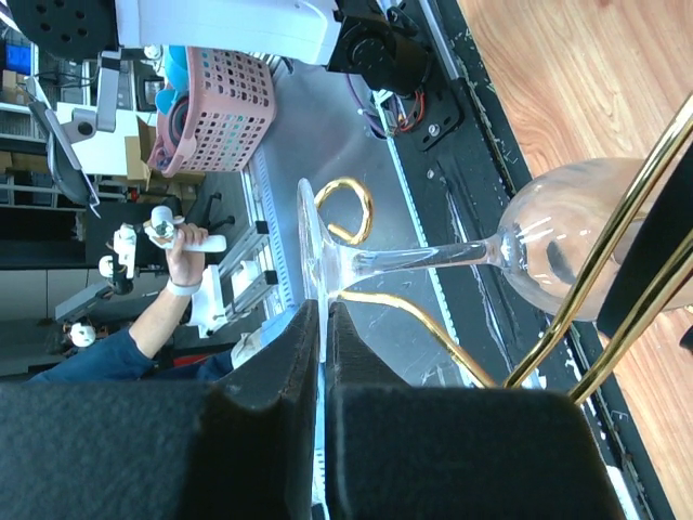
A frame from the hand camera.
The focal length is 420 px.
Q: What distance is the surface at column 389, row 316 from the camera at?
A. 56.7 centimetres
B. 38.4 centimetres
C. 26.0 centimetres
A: A. 56.7 centimetres
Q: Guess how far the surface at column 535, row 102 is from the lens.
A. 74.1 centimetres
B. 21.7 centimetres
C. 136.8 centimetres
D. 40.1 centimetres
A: D. 40.1 centimetres
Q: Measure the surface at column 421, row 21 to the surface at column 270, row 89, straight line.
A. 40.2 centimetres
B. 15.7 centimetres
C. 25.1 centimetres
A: A. 40.2 centimetres
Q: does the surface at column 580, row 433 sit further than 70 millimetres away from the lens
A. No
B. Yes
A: A. No
